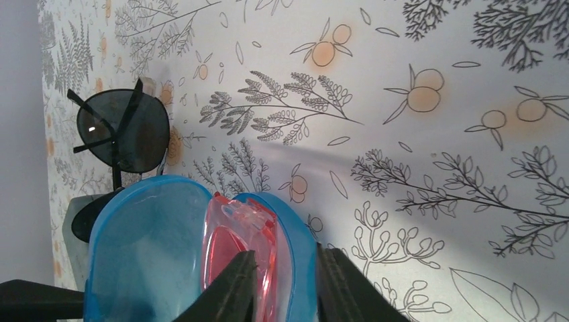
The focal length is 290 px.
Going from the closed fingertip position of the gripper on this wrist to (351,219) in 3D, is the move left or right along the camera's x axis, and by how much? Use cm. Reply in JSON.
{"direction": "right", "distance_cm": 2.6}

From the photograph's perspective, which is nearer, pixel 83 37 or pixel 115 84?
pixel 115 84

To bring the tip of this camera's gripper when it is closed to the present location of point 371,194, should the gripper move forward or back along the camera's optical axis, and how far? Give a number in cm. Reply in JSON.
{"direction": "forward", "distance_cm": 2.1}

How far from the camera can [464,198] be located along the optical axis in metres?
0.096

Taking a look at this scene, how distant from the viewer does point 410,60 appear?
10.3cm

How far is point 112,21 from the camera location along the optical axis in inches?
10.41

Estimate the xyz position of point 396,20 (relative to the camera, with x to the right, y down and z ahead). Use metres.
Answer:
(0.041, -0.053, 0.105)

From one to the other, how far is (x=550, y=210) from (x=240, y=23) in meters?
0.155

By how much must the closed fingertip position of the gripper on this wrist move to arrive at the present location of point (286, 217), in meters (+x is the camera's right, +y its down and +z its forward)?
(-0.001, -0.010, 0.034)

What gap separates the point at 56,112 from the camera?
410 mm

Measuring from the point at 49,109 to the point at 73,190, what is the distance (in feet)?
0.488

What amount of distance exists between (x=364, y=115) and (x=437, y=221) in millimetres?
48

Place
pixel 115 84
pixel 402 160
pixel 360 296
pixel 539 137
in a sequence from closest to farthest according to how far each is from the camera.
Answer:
1. pixel 360 296
2. pixel 539 137
3. pixel 402 160
4. pixel 115 84

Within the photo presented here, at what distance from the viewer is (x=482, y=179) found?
0.302ft

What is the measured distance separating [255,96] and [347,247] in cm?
8.9

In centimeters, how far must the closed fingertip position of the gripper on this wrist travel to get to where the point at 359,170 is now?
4.9

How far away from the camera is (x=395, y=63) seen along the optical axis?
106mm

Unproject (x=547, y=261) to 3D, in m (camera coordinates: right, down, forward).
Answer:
(0.077, 0.029, 0.083)

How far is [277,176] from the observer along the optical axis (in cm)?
14.8

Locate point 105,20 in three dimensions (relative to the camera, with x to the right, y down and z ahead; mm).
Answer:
(-173, -137, 273)

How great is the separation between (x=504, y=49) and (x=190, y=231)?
0.135 metres

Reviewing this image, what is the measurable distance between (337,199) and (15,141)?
58.7 centimetres

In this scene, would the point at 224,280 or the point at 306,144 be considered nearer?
the point at 224,280

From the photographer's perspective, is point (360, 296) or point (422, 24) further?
point (422, 24)

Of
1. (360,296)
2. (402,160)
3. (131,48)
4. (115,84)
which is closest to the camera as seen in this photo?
(360,296)

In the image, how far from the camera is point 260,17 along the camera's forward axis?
14.8 cm

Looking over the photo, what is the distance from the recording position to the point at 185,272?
0.135 metres
